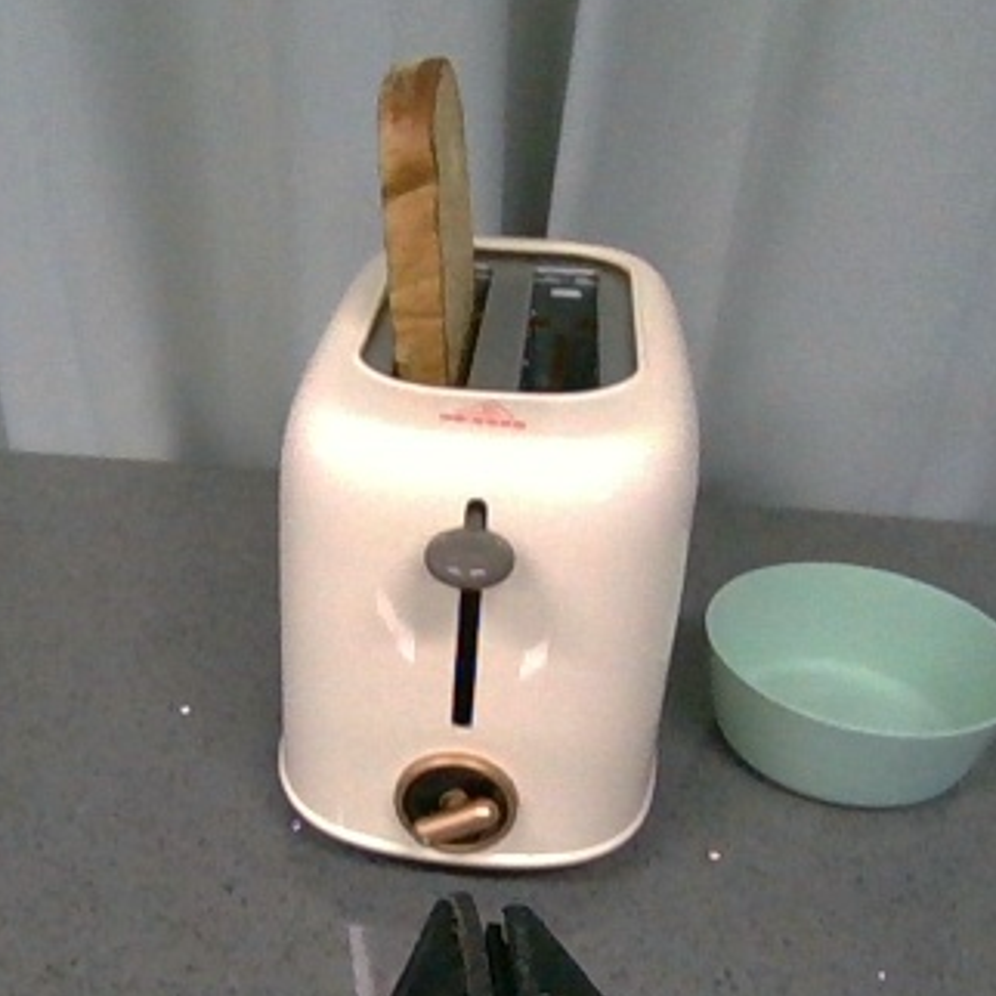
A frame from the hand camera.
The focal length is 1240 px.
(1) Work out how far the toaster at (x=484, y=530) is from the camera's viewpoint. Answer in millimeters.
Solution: I'd estimate 336 mm.
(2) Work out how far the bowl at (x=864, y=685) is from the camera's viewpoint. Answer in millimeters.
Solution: I'd estimate 527 mm.
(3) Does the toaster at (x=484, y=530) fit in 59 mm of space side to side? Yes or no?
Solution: No
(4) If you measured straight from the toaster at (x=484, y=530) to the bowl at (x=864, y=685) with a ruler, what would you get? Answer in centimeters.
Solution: I get 26.7 cm.
